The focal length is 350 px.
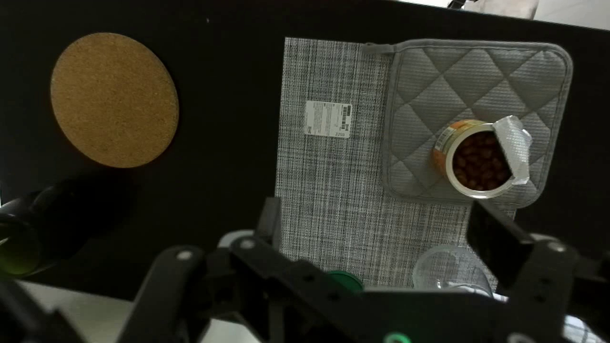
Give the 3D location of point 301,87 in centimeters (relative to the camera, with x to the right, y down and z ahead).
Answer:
(-0.7, -11.3, 46.1)

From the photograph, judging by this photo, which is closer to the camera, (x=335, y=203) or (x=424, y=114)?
(x=424, y=114)

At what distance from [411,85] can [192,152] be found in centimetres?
31.4

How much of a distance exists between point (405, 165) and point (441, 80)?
11.5 centimetres

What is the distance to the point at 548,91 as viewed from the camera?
429 mm

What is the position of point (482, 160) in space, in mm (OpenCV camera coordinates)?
(205, -15, 407)

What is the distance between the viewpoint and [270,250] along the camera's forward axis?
112 millimetres

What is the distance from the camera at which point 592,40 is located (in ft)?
1.346

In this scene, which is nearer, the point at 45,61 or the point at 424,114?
the point at 424,114

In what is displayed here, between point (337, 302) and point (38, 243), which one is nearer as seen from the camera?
point (337, 302)

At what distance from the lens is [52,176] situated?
1.762ft

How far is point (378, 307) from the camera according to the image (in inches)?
3.14

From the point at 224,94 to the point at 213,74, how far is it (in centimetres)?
2.9

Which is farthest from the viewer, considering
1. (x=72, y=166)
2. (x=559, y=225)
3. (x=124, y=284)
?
(x=124, y=284)

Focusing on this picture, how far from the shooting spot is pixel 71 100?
498 mm

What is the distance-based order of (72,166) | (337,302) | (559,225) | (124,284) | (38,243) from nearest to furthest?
1. (337,302)
2. (38,243)
3. (559,225)
4. (72,166)
5. (124,284)

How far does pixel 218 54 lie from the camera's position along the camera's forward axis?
0.462 meters

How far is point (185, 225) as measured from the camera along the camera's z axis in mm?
534

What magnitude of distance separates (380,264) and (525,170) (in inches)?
9.06

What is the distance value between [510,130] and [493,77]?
8.1 centimetres

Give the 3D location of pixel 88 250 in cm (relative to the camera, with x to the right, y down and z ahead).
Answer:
(-35.3, 12.6, 56.7)

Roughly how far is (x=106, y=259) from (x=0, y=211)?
7.23 inches

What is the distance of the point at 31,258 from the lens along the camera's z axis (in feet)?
1.388
